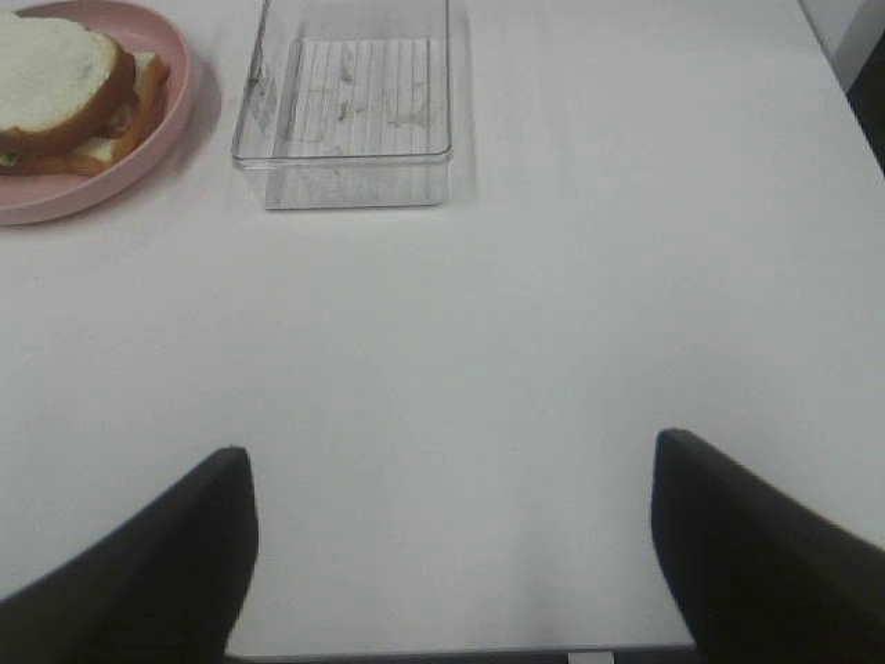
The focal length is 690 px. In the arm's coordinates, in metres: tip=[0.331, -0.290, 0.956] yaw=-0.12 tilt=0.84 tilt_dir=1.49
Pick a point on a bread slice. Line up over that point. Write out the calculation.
Bread slice: at (118, 137)
Spot straight below the gripper: (451, 595)
Gap right in the image ≈ -0.218 m
Gap up in the image ≈ 0.281 m
Image right, in the arm's axes = (cos(yaw), sin(yaw)) = (cos(-0.12), sin(-0.12)) = (0.993, -0.120)
Image up, in the arm's axes = (-sin(yaw), cos(yaw)) = (0.120, 0.993)
Move = gap right × image right + gap up × image up = -0.218 × (0.993, -0.120) + 0.281 × (0.120, 0.993) = (-0.183, 0.305) m
Target = tip + move = (0.331, -0.290) + (-0.183, 0.305) = (0.148, 0.015) m
Length of the move = √((-0.183)² + 0.305²) = 0.356 m
Lined up before the move (within 0.02 m)? 0.356 ≥ 0.02, so no
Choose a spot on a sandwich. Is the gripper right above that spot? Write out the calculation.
Sandwich: at (78, 96)
Spot straight below the gripper: (451, 595)
Gap right in the image ≈ -0.232 m
Gap up in the image ≈ 0.289 m
Image right, in the arm's axes = (cos(yaw), sin(yaw)) = (cos(-0.12), sin(-0.12)) = (0.993, -0.120)
Image up, in the arm's axes = (-sin(yaw), cos(yaw)) = (0.120, 0.993)
Move = gap right × image right + gap up × image up = -0.232 × (0.993, -0.120) + 0.289 × (0.120, 0.993) = (-0.196, 0.315) m
Target = tip + move = (0.331, -0.290) + (-0.196, 0.315) = (0.135, 0.025) m
Length of the move = √((-0.196)² + 0.315²) = 0.371 m
Lined up (within 0.02 m)? 0.371 ≥ 0.02, so no
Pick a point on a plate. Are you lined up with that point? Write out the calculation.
Plate: at (44, 197)
Spot straight below the gripper: (451, 595)
Gap right in the image ≈ -0.264 m
Gap up in the image ≈ 0.244 m
Image right, in the arm's axes = (cos(yaw), sin(yaw)) = (cos(-0.12), sin(-0.12)) = (0.993, -0.120)
Image up, in the arm's axes = (-sin(yaw), cos(yaw)) = (0.120, 0.993)
Move = gap right × image right + gap up × image up = -0.264 × (0.993, -0.120) + 0.244 × (0.120, 0.993) = (-0.233, 0.274) m
Target = tip + move = (0.331, -0.290) + (-0.233, 0.274) = (0.098, -0.016) m
Length of the move = √((-0.233)² + 0.274²) = 0.360 m
Lined up (within 0.02 m)? 0.360 ≥ 0.02, so no
